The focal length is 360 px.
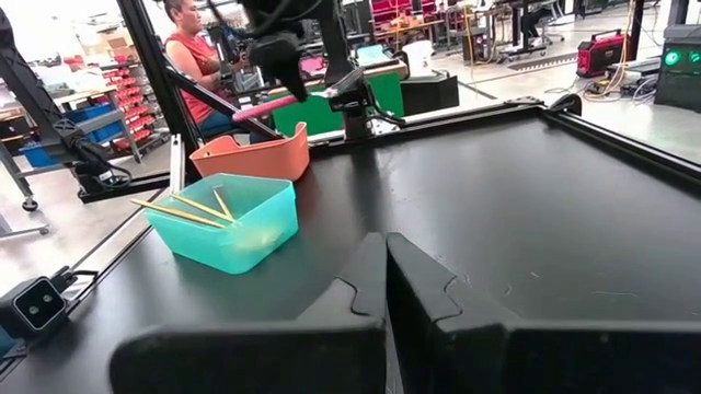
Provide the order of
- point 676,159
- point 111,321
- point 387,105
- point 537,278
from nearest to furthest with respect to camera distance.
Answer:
point 537,278 < point 111,321 < point 676,159 < point 387,105

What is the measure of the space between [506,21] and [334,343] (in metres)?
5.75

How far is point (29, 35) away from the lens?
359.7 centimetres

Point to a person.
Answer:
(195, 49)

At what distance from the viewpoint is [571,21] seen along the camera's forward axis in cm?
506.4

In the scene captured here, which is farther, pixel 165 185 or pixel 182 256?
pixel 165 185

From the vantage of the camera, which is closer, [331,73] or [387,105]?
[331,73]

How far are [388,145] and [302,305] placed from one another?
45.8 centimetres

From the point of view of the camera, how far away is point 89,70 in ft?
11.66

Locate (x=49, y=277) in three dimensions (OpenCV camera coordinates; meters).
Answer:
(-0.342, 0.095, 0.405)

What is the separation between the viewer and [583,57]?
3.60 metres

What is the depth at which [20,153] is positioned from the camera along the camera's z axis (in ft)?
11.28

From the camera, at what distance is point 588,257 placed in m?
0.32

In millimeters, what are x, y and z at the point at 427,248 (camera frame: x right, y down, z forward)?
(85, 59, 385)

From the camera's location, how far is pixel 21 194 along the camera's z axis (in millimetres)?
3694

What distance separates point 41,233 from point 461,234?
360.6 centimetres

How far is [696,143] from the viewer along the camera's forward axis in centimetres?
220.1

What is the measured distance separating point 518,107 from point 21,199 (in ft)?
15.44

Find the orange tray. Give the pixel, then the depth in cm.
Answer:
(250, 157), 61.1 cm
